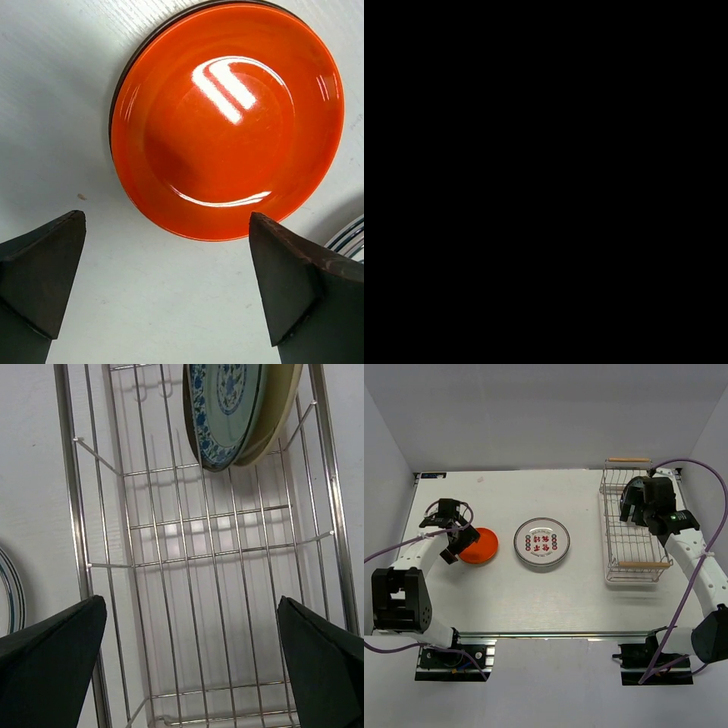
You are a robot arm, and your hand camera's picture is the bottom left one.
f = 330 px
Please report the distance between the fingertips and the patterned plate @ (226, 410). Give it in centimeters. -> 19.7
